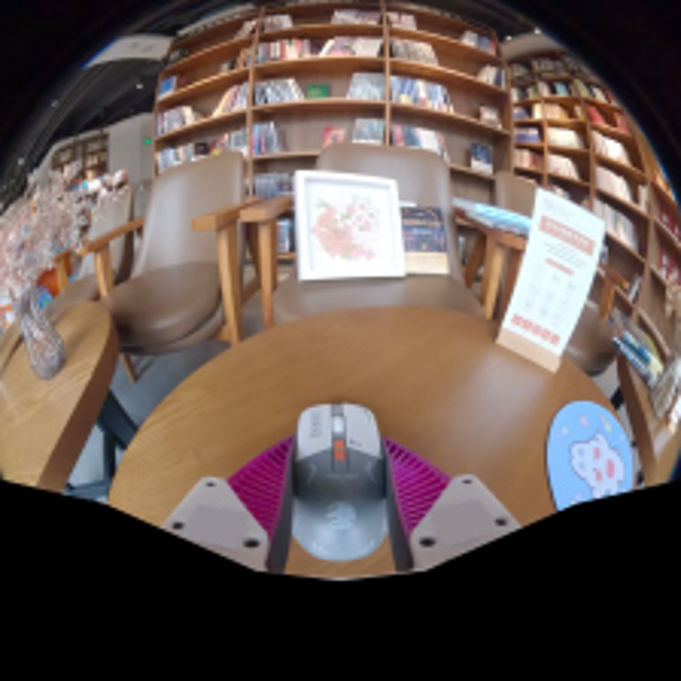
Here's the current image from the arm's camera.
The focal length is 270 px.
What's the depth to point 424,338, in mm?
324 mm or so.
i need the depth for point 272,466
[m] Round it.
The camera is 0.12 m from point 272,466.
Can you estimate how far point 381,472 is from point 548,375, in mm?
Close to 291 mm.
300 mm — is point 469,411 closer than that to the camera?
yes
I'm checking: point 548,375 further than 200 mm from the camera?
yes
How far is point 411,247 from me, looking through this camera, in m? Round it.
Around 0.71 m.
